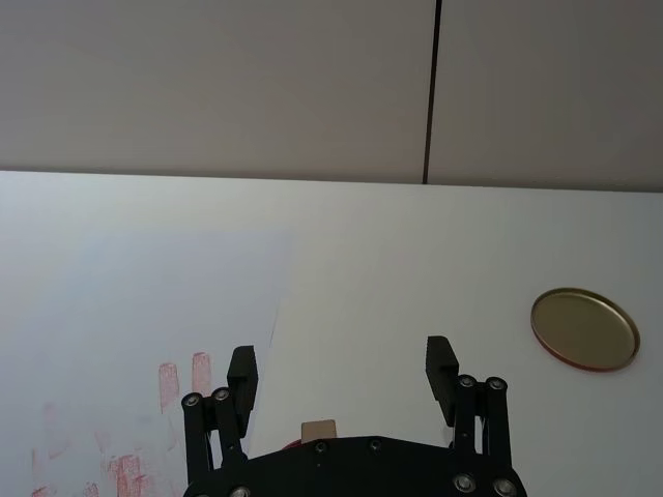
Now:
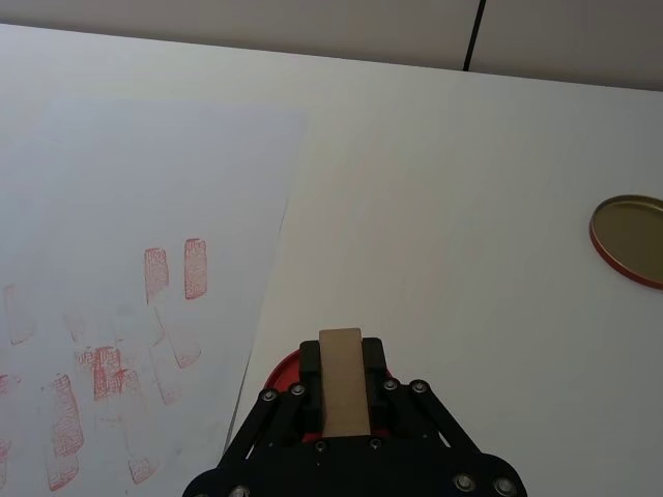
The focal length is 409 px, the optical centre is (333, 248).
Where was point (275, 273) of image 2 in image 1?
[268, 379]
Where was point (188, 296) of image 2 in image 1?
hidden
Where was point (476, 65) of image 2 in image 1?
[431, 178]
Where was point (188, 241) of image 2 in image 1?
[195, 355]
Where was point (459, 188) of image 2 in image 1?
[420, 292]
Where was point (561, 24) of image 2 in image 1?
[494, 147]
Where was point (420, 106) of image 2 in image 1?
[385, 220]
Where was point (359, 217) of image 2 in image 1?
[337, 324]
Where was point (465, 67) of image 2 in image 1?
[424, 180]
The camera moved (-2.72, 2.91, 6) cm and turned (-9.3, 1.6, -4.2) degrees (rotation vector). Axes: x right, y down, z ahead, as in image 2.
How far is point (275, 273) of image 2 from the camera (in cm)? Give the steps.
Match in image 1: (268, 379)
Lens distortion: small
Corrected for the turn = (268, 379) rotated by (9.3, -1.6, 4.2) degrees = (252, 304)
Disparity in y = 304 - 273 = 31 px
Pixels from centre = 304 - 248 = 56 px
Depth = (focal length * move down - pixels from centre * move ahead) / disparity = (409 * 2.91 - 56 * 6) / 31 = (1190.19 - 336) / 31 = 854.19 / 31 = 27.6 cm
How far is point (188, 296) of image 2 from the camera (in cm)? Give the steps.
Match in image 1: hidden, so can't triangulate
Depth ~ 26.0 cm
